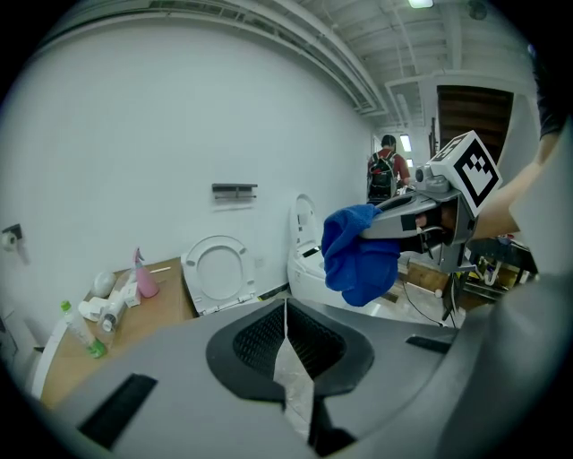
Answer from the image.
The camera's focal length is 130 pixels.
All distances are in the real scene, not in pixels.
Q1. From the spot at (x=392, y=216), how far is the spot at (x=404, y=297)? Tell me briefly.
A1. They're about 1686 millimeters apart.

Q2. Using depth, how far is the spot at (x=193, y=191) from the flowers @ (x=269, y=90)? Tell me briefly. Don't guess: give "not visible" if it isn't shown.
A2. not visible

Q3. Where in the image can you see the cloth? Don't guess: give "not visible" if it isn't shown.
A3. (x=355, y=259)

